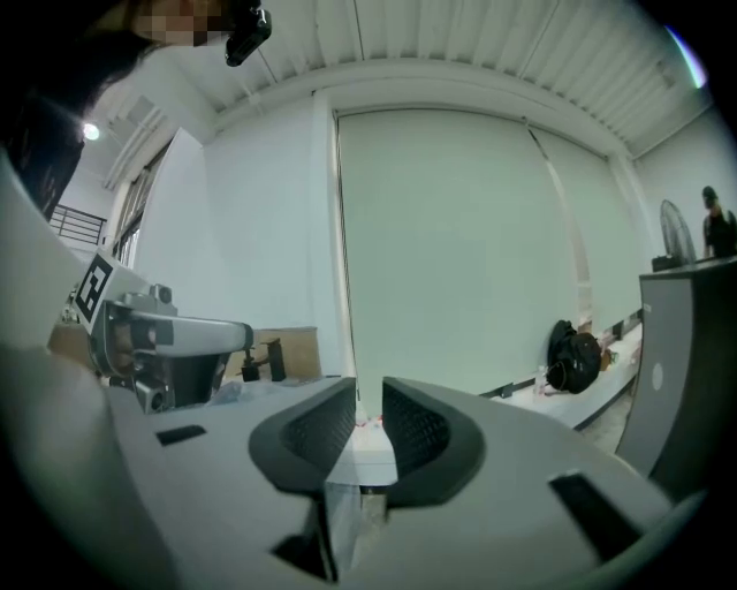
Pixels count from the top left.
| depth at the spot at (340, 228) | 34.8in |
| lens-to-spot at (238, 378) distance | 24.0in |
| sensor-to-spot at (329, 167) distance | 31.7in |
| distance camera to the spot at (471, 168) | 35.7in |
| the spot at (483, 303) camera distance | 34.2in |
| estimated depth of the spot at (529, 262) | 33.8in |
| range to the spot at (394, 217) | 36.0in |
